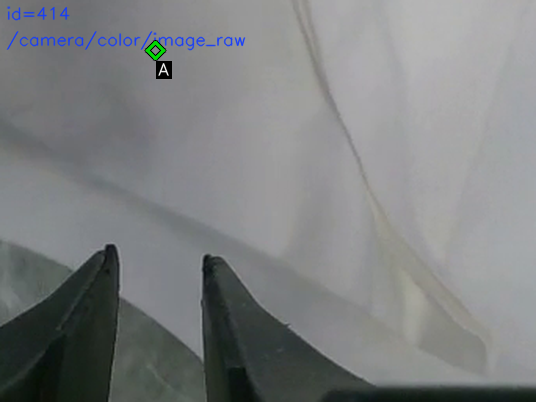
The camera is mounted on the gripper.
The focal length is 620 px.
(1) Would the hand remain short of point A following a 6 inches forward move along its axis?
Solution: No
